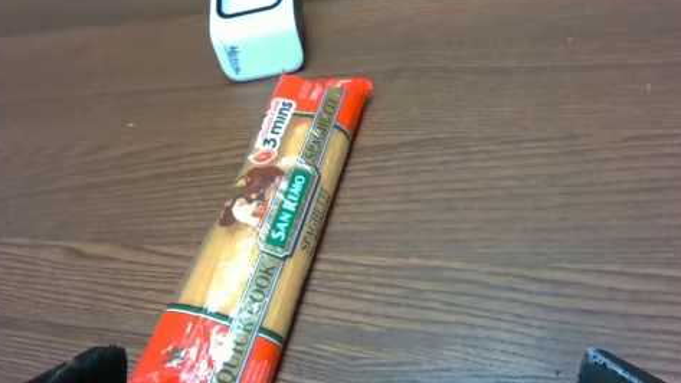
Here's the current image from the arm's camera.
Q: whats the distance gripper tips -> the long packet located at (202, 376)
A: 19.8 centimeters away.
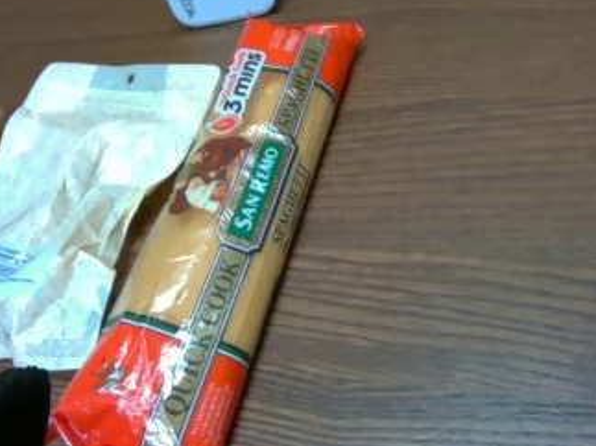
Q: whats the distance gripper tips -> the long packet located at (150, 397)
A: 19.7 centimeters away.
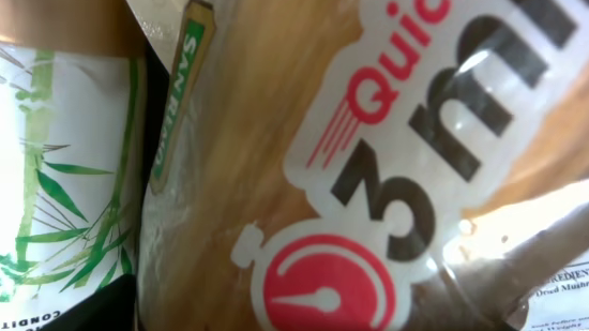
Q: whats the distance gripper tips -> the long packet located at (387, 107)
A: 6.4 centimeters away.
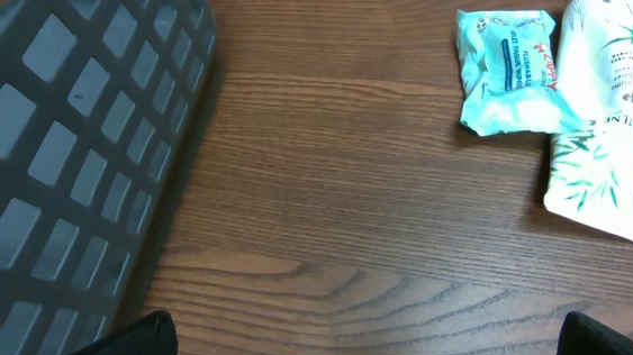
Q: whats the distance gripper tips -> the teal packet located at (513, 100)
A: 21.3 centimeters away.
